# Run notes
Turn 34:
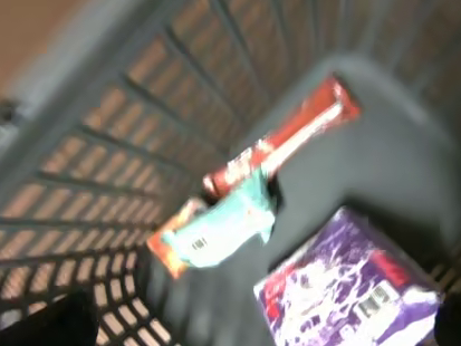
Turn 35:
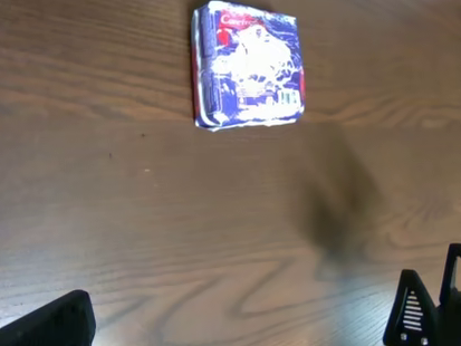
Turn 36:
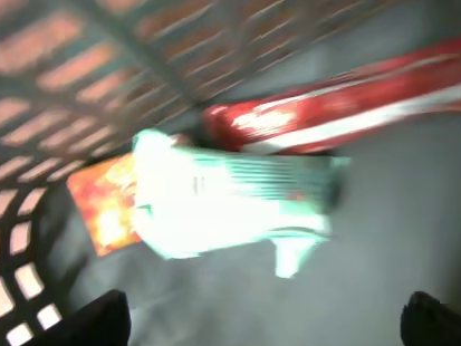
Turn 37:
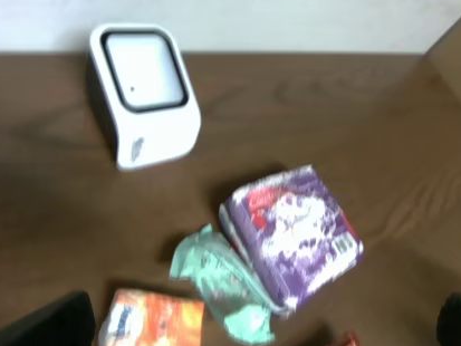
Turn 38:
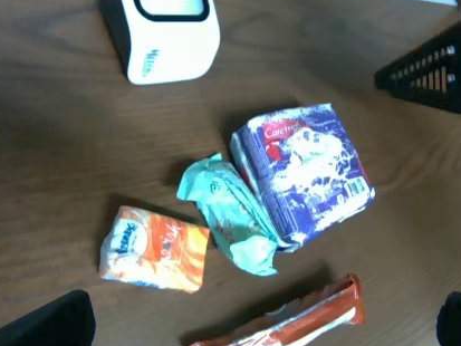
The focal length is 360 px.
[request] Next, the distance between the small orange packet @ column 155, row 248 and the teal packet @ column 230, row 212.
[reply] About 72 millimetres.
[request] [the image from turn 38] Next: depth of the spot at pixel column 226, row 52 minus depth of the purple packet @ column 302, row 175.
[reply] About 102 millimetres.
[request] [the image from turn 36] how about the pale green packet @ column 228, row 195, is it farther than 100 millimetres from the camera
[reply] Yes.
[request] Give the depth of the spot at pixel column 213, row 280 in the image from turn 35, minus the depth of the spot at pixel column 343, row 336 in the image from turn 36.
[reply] 184 millimetres.
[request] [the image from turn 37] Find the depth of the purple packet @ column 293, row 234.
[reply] About 341 millimetres.
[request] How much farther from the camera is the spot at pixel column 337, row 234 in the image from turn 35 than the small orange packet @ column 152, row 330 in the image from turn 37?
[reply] 242 millimetres.
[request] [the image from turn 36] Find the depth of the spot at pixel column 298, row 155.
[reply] About 217 millimetres.
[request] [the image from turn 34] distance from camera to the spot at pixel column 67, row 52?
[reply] About 160 millimetres.
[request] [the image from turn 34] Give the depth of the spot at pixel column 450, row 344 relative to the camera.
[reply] About 83 millimetres.
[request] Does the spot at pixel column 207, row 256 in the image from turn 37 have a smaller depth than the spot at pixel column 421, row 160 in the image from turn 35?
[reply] Yes.
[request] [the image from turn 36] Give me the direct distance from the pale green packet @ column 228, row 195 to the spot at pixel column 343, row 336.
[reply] About 128 millimetres.
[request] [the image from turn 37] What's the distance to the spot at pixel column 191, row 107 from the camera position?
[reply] About 375 millimetres.
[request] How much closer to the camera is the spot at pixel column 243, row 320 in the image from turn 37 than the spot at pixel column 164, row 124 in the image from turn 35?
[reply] 97 millimetres.
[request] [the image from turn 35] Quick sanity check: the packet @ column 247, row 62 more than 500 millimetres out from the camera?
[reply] No.
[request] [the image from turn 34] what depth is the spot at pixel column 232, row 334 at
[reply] About 371 millimetres.
